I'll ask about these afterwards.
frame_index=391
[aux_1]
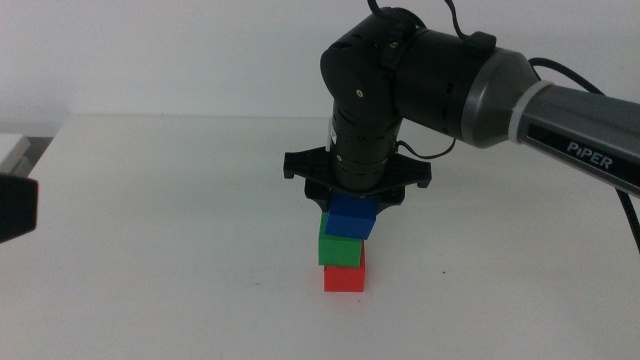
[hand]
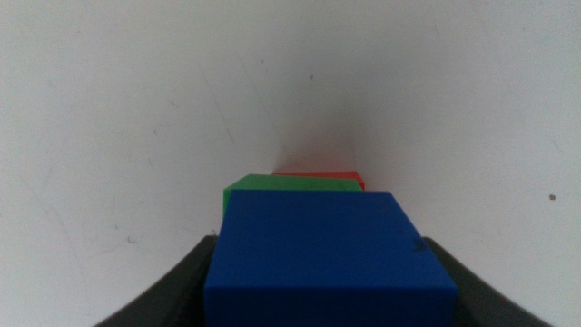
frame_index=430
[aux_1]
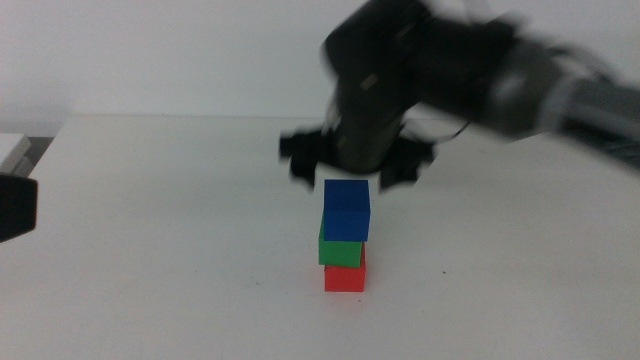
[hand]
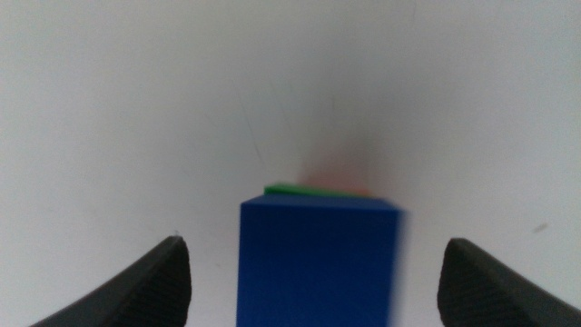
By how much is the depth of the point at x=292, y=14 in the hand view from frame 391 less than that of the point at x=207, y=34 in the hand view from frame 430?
0.044 m

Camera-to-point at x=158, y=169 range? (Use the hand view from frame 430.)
0.279 m

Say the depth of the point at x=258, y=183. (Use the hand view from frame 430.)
0.275 m

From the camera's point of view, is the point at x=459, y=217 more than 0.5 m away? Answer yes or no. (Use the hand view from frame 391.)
No

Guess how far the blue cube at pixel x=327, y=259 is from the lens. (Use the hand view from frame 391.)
0.103 m

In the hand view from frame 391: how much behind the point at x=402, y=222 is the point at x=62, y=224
0.115 m

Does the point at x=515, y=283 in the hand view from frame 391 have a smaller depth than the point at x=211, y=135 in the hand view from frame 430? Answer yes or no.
Yes

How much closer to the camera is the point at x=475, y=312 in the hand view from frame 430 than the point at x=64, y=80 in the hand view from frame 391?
0.141 m

